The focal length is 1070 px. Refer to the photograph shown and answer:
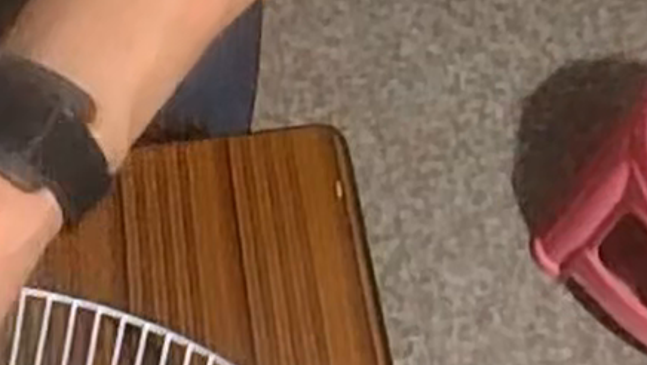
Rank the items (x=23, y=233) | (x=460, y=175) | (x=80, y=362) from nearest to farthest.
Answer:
(x=23, y=233), (x=80, y=362), (x=460, y=175)

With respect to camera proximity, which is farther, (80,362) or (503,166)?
(503,166)

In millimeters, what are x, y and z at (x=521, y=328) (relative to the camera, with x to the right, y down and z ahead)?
(229, 167, 1238)

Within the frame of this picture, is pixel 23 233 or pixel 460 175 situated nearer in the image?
pixel 23 233

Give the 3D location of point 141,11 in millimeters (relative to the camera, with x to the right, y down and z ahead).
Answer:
(-58, -55, 339)

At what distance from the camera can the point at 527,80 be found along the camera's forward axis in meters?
1.385

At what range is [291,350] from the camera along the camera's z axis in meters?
0.466

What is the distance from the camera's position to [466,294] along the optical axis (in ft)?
4.146

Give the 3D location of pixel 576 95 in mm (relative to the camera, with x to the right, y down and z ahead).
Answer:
(329, -112, 1366)

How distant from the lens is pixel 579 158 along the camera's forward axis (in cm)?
128.7

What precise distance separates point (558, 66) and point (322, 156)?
952 mm

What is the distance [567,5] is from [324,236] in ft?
3.433

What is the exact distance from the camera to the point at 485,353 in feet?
4.032

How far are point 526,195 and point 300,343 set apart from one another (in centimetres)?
86.9

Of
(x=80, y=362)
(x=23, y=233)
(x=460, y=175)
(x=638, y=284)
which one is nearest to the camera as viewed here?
(x=23, y=233)

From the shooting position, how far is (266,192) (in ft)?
1.644

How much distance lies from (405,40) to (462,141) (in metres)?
0.164

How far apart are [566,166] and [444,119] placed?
0.564 feet

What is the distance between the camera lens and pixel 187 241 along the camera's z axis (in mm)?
488

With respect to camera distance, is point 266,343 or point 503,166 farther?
point 503,166

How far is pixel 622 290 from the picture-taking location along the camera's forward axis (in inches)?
46.82

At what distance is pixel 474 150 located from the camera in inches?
52.72
